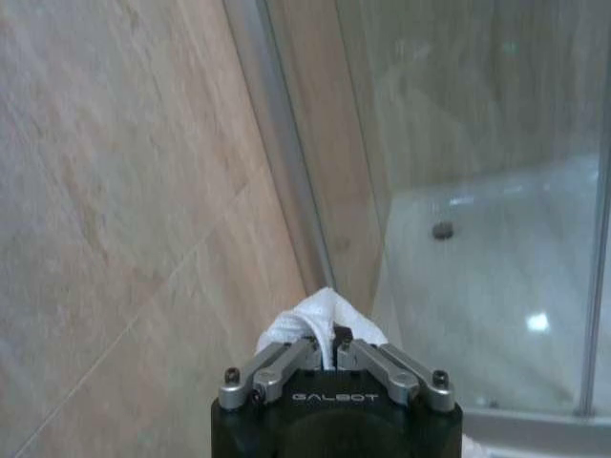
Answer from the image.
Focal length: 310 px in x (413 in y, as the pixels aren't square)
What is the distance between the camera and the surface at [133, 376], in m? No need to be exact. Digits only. 0.21
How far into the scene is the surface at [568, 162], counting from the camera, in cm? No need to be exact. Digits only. 33
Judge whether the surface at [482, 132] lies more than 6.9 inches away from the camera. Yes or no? Yes
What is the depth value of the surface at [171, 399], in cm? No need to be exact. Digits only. 24
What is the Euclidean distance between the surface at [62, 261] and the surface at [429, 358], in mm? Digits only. 463
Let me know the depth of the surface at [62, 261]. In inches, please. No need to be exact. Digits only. 7
